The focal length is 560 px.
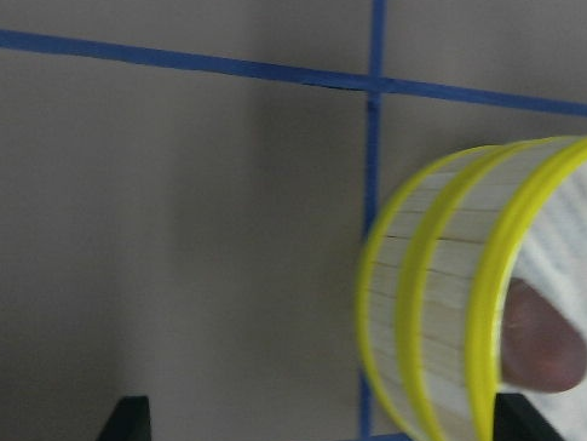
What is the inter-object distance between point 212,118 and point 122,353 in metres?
0.148

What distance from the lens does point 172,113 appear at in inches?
12.88

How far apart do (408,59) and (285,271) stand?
168 millimetres

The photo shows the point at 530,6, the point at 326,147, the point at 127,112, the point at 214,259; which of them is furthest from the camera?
the point at 530,6

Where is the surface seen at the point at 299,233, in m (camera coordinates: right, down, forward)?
(0.004, 0.008, 0.359)

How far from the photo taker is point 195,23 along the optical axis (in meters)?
0.330

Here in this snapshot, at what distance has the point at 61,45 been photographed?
30.3 centimetres

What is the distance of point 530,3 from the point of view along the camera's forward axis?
1.381 feet

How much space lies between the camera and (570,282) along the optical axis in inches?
12.90

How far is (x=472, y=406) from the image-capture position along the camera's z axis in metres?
0.260

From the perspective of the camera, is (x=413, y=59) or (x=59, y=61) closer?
(x=59, y=61)

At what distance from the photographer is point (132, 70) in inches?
12.51

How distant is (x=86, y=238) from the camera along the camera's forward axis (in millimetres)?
313

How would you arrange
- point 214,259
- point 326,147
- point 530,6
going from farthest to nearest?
point 530,6
point 326,147
point 214,259

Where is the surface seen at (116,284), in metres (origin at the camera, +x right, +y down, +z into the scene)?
(-0.102, 0.036, 0.320)

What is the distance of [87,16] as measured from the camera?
1.008ft

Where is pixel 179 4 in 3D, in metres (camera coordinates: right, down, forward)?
(-0.067, -0.128, 0.326)

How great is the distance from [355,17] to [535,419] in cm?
29.7

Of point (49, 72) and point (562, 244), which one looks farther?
point (562, 244)

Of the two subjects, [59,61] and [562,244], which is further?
[562,244]

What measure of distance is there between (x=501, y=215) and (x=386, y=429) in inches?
7.51

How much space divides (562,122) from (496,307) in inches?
9.55

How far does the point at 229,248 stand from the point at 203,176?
0.047 meters
